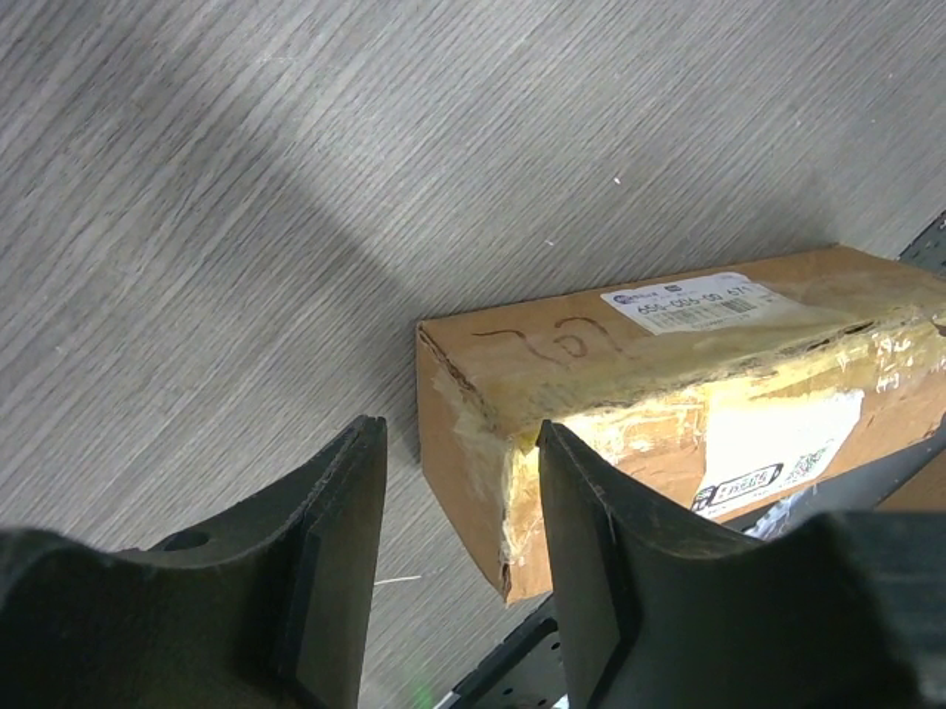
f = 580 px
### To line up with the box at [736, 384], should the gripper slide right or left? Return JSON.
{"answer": "right"}

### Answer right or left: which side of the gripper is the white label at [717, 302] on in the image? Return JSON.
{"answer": "right"}

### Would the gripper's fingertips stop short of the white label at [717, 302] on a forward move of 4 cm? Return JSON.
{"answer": true}

